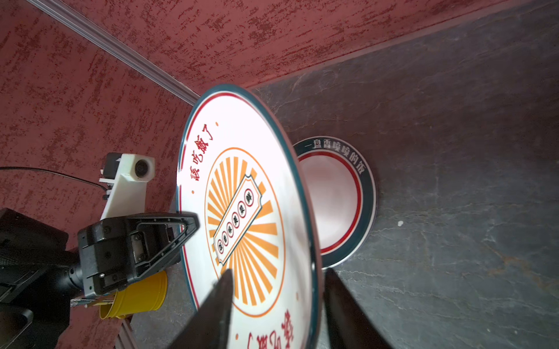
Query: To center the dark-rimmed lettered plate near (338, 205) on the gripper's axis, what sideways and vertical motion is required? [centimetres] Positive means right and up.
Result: 10.0, -9.6
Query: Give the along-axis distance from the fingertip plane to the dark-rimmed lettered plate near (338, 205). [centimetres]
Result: 18.6
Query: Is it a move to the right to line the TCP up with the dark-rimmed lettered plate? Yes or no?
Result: yes
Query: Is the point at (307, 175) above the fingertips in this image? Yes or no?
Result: yes
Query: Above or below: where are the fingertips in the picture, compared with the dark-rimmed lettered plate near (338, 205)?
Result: below
